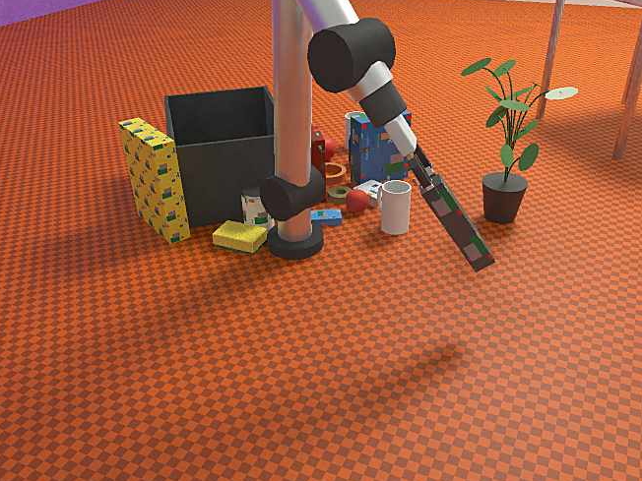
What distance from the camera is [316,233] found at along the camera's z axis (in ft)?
4.70

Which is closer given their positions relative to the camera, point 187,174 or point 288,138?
point 288,138

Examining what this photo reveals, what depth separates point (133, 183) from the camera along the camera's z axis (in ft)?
5.06

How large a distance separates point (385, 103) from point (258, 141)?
51.9 cm

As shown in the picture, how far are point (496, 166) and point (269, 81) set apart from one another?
1170 mm

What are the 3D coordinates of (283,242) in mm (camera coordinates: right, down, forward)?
(-88, 5, 1402)

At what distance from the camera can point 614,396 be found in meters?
1.01

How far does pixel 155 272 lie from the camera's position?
137.1cm

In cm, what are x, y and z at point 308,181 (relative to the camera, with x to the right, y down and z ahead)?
(-2.7, -13.2, 134.6)

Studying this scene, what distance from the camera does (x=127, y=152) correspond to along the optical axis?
1.49 m

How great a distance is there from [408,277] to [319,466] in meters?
0.53

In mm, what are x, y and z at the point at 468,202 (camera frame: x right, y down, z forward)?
(397, -104, 1618)

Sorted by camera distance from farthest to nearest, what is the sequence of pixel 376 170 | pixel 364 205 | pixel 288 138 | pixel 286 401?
1. pixel 376 170
2. pixel 364 205
3. pixel 288 138
4. pixel 286 401

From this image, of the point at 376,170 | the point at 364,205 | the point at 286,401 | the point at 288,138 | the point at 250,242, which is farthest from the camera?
the point at 376,170

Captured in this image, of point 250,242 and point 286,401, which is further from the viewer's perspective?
point 250,242

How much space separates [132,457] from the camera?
3.075 ft

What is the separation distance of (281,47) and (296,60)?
0.124 feet

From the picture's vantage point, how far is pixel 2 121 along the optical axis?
223.8cm

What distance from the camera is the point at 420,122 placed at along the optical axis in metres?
2.12

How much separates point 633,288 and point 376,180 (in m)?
0.73

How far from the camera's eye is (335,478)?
35.20 inches

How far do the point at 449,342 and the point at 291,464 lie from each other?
39.7 cm
